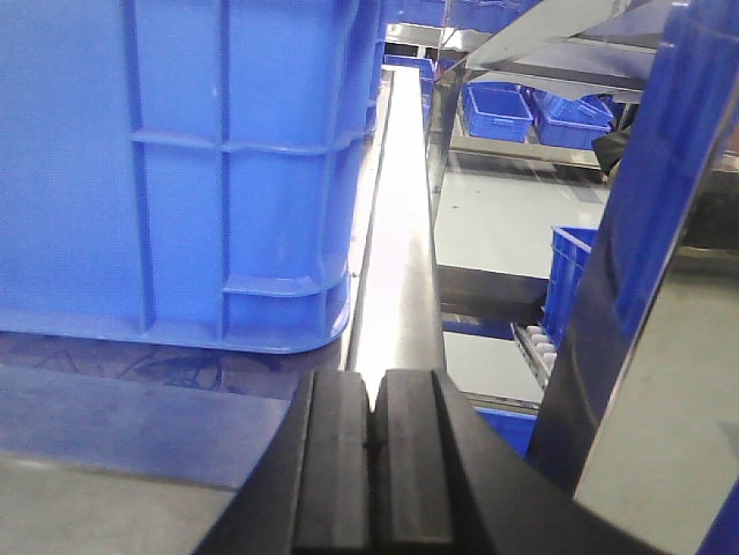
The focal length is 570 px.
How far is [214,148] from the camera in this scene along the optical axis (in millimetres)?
199

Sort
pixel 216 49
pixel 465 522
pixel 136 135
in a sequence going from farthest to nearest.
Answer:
pixel 136 135 → pixel 216 49 → pixel 465 522

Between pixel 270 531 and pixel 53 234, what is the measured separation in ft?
0.645

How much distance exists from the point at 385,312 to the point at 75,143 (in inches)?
5.19

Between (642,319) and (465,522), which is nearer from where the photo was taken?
(465,522)

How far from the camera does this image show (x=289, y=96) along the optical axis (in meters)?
0.184

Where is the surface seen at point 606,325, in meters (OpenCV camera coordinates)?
(0.084, 0.024, 0.204)

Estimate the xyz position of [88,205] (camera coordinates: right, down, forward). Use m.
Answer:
(-0.108, -0.020, 0.220)

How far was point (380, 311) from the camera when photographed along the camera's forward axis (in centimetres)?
24.1

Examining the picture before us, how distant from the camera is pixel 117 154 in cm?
20.7

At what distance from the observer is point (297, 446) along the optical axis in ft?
0.286

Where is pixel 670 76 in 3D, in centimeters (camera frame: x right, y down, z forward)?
(10.1, -6.1, 19.4)

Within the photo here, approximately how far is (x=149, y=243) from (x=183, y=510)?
9.7cm

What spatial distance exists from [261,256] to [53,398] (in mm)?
85

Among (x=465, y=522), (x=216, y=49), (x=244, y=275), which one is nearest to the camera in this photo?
(x=465, y=522)

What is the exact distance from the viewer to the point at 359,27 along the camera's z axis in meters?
0.197

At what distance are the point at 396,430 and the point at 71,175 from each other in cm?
17.5

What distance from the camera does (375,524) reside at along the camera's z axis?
0.077m

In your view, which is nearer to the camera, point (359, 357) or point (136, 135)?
point (136, 135)

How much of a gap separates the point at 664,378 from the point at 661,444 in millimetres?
25

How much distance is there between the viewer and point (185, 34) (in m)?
0.181

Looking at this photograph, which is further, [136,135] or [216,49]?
[136,135]

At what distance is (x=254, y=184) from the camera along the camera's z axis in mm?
201
